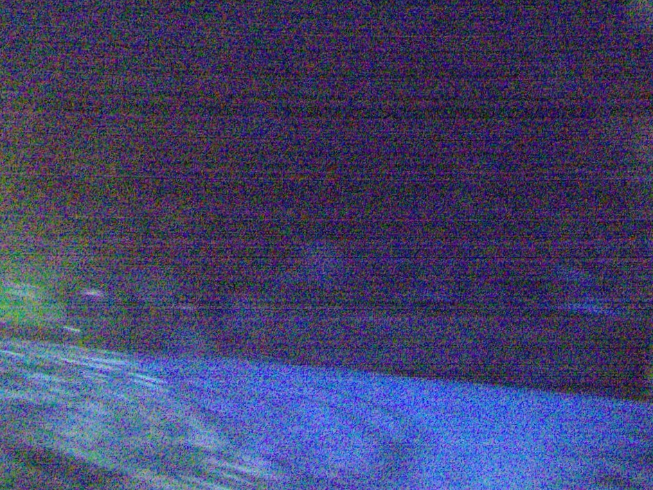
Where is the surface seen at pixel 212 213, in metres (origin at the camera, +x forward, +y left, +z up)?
(15.07, 2.32, 0.62)

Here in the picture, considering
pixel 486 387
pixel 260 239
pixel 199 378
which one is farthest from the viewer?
pixel 260 239

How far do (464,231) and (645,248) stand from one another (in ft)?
13.3

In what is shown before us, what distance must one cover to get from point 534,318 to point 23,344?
9157 millimetres

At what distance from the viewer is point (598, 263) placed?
14.3 metres

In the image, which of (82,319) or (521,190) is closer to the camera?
(82,319)

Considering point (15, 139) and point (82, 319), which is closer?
point (82, 319)

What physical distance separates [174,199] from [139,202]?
882 mm

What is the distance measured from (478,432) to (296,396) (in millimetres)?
2834

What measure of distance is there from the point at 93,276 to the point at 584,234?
33.0ft

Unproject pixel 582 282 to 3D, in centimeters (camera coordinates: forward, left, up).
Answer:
(1345, -526, -71)

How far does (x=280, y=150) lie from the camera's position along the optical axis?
17572 millimetres

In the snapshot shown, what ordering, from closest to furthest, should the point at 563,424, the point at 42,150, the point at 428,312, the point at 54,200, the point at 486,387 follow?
the point at 563,424 → the point at 486,387 → the point at 428,312 → the point at 54,200 → the point at 42,150

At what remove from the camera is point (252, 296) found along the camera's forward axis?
14522 mm

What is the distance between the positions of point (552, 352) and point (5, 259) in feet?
37.2

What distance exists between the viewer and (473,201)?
613 inches

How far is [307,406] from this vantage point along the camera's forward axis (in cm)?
854

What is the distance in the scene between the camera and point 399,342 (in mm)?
13459

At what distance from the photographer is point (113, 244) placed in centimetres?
1590

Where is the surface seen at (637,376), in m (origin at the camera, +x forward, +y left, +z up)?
(12.35, -6.01, -2.42)

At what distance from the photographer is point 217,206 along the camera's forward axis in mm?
16798

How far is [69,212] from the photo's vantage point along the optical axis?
632 inches

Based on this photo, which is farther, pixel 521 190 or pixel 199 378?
pixel 521 190
